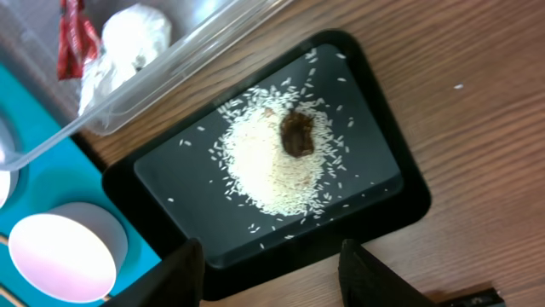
Operator: Compute the lateral displacement of the white cup located at <69, 246> from the center of the fingertips. Report lengths in cm. A rough figure will do.
Robot: left 22 cm
Operator: how far do the fingers have to go forward to get to the white cup located at <69, 246>
Report lengths in cm. A rough figure will do.
Robot: 16 cm
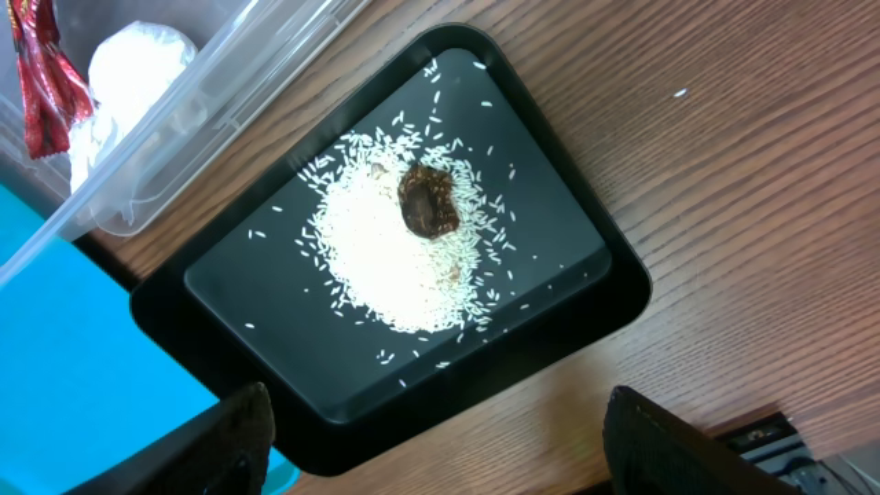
Operator: Compute the lateral displacement of the red wrapper located at <57, 102> from the center of the fingertips. Report lengths in cm. A rough figure will do.
Robot: left 20 cm
Operator: how far do the fingers have to go forward to get to the red wrapper located at <57, 102>
Report lengths in cm. A rough figure will do.
Robot: 17 cm
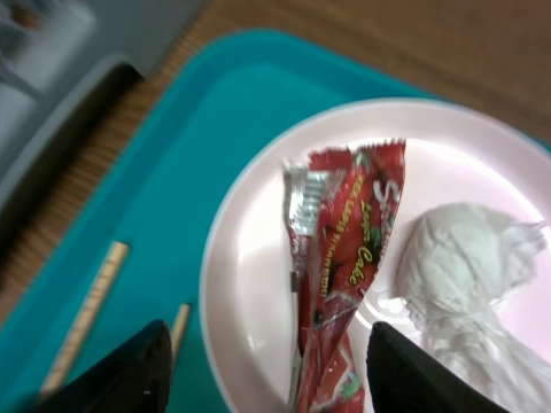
Operator: Compute the lateral displacement of the red wrapper located at <343, 188> from the center of the fingertips. Report lengths in cm. A rough figure will do.
Robot: right 3 cm
Operator: how far do the fingers have to go forward to get to the plate located at <475, 162>
Report lengths in cm. A rough figure will do.
Robot: 11 cm
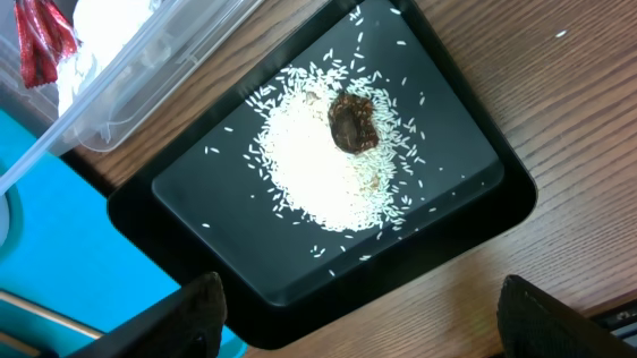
Operator: Compute the lateral displacement of the red wrapper located at <47, 37> from the center of the fingertips. Report lengths in cm. A rough figure will do.
Robot: left 20 cm
Operator: how far do the fingers have to go forward to get to the red wrapper located at <47, 37>
Report lengths in cm. A rough figure will do.
Robot: 17 cm
